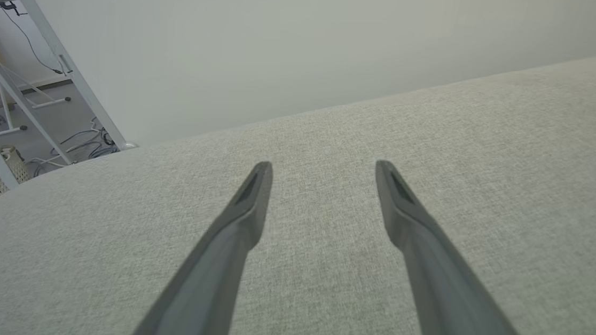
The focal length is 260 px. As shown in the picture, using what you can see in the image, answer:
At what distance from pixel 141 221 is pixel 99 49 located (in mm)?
464

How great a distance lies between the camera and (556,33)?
45.1 centimetres

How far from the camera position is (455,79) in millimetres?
517

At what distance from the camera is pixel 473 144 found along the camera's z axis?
200mm

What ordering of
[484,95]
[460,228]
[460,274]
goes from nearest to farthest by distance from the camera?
1. [460,274]
2. [460,228]
3. [484,95]

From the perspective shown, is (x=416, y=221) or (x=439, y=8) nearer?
(x=416, y=221)

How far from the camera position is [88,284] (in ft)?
0.572

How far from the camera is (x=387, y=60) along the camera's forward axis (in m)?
0.496

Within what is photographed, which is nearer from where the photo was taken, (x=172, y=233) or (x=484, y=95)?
(x=172, y=233)

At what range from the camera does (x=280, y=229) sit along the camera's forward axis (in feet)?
0.572

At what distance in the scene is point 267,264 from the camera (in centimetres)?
15.7

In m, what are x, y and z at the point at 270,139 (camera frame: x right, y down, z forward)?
(-0.029, -0.030, 0.278)

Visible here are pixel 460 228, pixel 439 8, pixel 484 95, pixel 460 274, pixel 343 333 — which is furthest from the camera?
pixel 439 8

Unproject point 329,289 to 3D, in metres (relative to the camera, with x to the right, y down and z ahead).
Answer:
(0.017, 0.064, 0.138)

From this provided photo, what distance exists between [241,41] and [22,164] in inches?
48.82

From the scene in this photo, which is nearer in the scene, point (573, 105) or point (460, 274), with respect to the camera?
point (460, 274)

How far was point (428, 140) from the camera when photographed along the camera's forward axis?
217mm

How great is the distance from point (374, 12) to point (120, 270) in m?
0.504

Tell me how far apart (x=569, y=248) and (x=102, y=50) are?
686 millimetres

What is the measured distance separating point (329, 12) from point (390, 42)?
0.130 metres

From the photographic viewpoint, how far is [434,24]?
17.72 inches

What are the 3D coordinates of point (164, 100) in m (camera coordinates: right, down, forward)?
(-0.282, -0.145, 0.559)

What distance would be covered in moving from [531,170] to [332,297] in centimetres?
16.0
